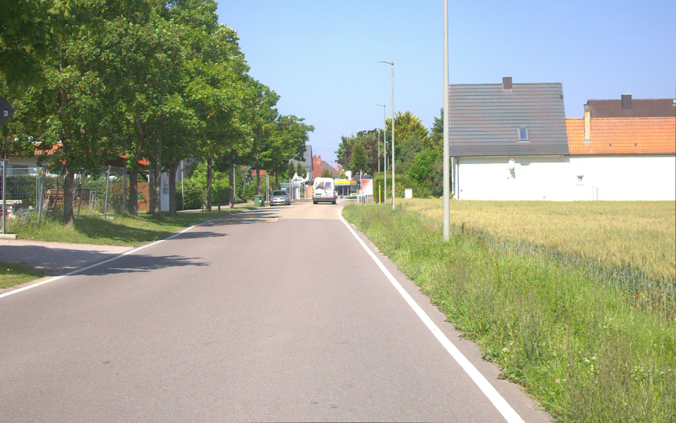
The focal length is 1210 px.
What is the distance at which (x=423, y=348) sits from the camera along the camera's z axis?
11770 millimetres

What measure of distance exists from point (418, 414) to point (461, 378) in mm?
1606

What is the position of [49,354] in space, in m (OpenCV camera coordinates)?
(-2.63, 1.35, 11.07)

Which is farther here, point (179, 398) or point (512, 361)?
point (512, 361)

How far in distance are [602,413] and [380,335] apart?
5.46 metres

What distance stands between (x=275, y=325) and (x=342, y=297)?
12.1ft

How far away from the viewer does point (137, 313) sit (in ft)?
48.9

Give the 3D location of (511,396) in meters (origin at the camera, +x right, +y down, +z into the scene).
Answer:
(1.32, 1.41, 9.05)

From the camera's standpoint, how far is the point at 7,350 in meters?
11.3

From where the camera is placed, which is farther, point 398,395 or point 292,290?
point 292,290

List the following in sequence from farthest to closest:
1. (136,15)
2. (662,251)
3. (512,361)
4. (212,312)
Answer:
(136,15)
(662,251)
(212,312)
(512,361)

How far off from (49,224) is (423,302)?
20.6 meters

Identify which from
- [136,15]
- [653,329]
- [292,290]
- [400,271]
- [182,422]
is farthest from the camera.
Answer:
[136,15]

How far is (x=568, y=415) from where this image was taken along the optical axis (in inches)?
316

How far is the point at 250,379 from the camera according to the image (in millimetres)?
9821

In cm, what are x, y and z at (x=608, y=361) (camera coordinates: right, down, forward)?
(204, 115, 902)

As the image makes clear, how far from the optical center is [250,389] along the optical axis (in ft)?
30.3

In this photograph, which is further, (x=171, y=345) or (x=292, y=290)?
(x=292, y=290)

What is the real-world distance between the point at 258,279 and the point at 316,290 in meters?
2.36

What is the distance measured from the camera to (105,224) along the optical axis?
4029cm

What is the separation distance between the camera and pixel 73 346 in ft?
38.3

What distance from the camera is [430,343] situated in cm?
1216

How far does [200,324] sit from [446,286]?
4896 millimetres
